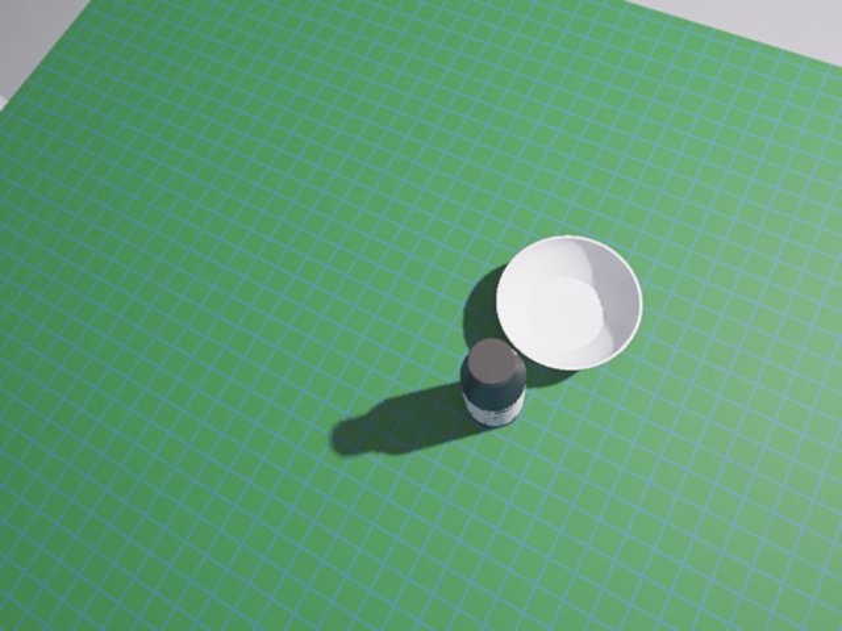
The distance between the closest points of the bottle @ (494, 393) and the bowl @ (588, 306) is 16 mm.
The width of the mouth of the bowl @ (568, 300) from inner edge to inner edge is 112 mm.
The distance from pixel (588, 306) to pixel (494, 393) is 162 mm.
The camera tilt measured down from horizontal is 70°.
